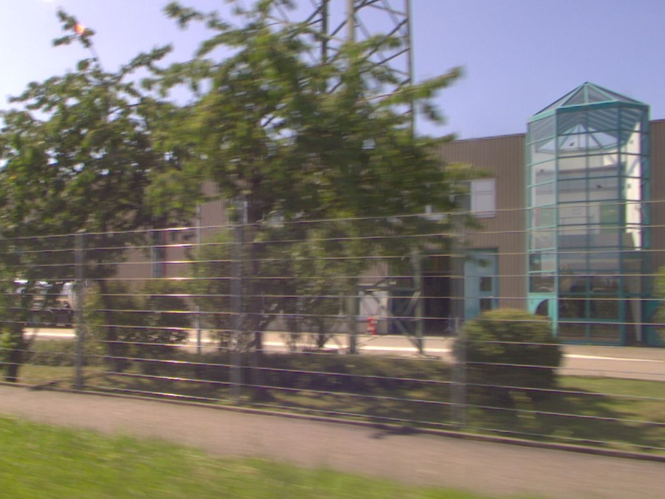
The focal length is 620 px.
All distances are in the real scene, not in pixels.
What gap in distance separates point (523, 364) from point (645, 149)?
27452 mm

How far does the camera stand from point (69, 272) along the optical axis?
9.53 meters

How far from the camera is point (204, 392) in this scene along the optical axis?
9.82 m

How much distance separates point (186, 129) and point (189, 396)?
14.7 ft

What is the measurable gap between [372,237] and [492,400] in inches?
106

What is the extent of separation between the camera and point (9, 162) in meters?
11.0

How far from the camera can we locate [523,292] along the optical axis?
112ft

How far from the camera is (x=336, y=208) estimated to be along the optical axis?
9.19 metres

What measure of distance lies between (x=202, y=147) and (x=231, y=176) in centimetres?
125

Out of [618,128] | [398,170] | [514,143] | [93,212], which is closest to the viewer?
[398,170]

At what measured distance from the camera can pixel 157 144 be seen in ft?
34.4

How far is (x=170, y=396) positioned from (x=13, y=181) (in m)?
4.03

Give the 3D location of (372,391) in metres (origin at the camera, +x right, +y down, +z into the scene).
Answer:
(0.58, 2.07, 9.61)

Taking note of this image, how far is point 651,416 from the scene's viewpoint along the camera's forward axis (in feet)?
26.4

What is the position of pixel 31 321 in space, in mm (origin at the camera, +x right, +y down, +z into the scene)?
(-4828, 1103, 9388)

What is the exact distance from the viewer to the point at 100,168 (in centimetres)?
995

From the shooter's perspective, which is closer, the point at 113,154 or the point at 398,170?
the point at 398,170

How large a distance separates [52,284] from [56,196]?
4.79 ft

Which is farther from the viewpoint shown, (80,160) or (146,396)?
(80,160)

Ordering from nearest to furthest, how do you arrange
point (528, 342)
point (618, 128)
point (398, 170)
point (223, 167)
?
point (398, 170)
point (223, 167)
point (528, 342)
point (618, 128)

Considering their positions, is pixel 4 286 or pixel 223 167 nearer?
pixel 223 167

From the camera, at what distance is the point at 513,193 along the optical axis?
34715mm

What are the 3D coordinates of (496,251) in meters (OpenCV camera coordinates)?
(8.49, 0.13, 35.20)
